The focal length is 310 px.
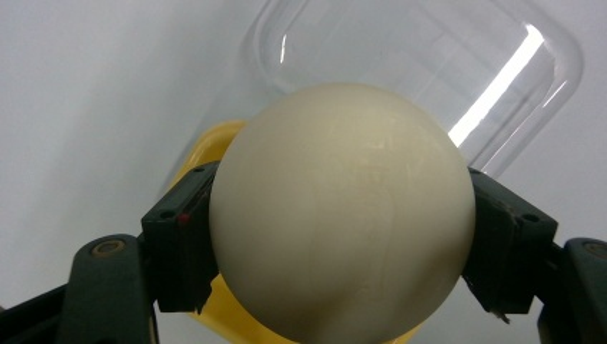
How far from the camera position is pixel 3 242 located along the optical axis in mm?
186

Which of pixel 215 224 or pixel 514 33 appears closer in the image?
pixel 215 224

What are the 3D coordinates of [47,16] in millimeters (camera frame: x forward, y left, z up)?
(158, 131, 80)

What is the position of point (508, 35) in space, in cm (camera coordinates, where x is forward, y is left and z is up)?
(14.7, -9.8, 6.6)

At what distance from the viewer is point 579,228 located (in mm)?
163

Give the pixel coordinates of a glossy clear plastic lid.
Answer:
(430,79)

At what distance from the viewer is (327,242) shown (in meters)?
0.071

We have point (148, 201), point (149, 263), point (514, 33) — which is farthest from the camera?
point (148, 201)

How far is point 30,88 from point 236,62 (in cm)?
11.4

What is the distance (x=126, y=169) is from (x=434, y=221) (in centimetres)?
16.4

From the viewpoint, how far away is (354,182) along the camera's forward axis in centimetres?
6.9

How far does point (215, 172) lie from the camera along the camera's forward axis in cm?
9.1

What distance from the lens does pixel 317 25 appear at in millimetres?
151

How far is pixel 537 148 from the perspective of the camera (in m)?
0.157

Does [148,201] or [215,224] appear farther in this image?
[148,201]

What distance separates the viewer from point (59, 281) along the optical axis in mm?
189
